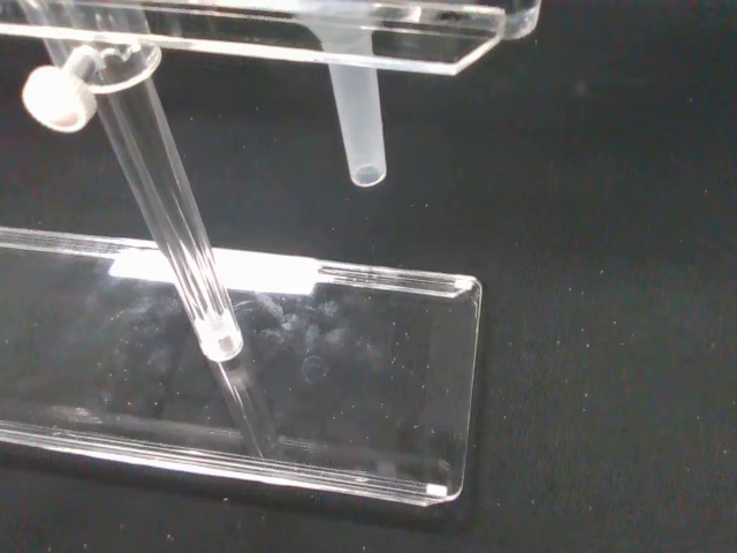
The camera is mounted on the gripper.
### Estimate the distance from the camera to the surface at (x=684, y=480).
1) 44.2 centimetres
2) 13.6 centimetres
3) 24.5 centimetres
4) 7.5 centimetres
3

### Estimate the distance from the camera to the surface at (x=610, y=100).
1) 37.1 centimetres
2) 25.4 centimetres
3) 54.0 centimetres
4) 78.6 centimetres
1

### Estimate the distance from the camera to the surface at (x=58, y=181).
1) 3.6 centimetres
2) 7.6 centimetres
3) 16.3 centimetres
4) 34.9 centimetres
4

### Estimate the distance from the camera to the surface at (x=632, y=35).
1) 20.6 centimetres
2) 40.6 centimetres
2

### Estimate the distance from the camera to the surface at (x=371, y=507).
1) 24.2 centimetres
2) 12.3 centimetres
3) 6.3 centimetres
1

### Estimate the distance from the camera to the surface at (x=529, y=251).
1) 31.0 centimetres
2) 46.1 centimetres
1

### distance from camera to the surface at (x=563, y=42)?
1) 28.6 centimetres
2) 40.4 centimetres
2

### how far the surface at (x=529, y=251) from the surface at (x=58, y=181)
1) 22.9 centimetres
2) 16.4 centimetres
1

